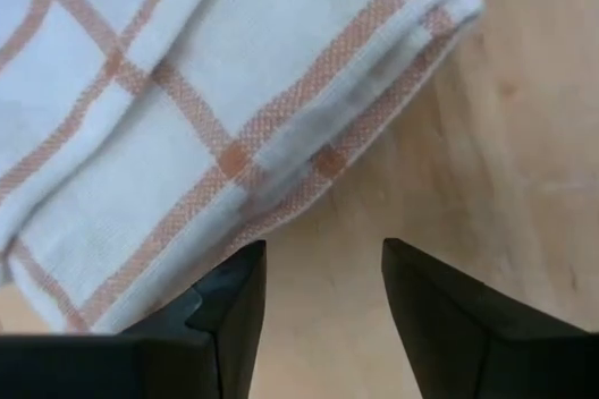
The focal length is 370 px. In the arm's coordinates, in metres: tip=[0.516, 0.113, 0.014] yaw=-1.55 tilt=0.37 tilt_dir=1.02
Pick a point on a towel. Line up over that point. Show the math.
Towel: pixel (155, 116)
Where the gripper would land: (337, 245)
Error right in the picture ≈ -0.053 m
Error up in the picture ≈ 0.041 m
Picture right, in the arm's axes = (cos(yaw), sin(yaw)) = (cos(-1.55), sin(-1.55)) = (0.021, -1.000)
Picture up, in the arm's axes = (-sin(yaw), cos(yaw)) = (1.000, 0.021)
Move = error right × picture right + error up × picture up = -0.053 × (0.021, -1.000) + 0.041 × (1.000, 0.021) = (0.040, 0.054) m
Goal = tip + move = (0.516, 0.113) + (0.040, 0.054) = (0.556, 0.167) m
Distance to move = √(0.040² + 0.054²) = 0.067 m
Already lined up (within 0.02 m)? 0.067 ≥ 0.02, so no
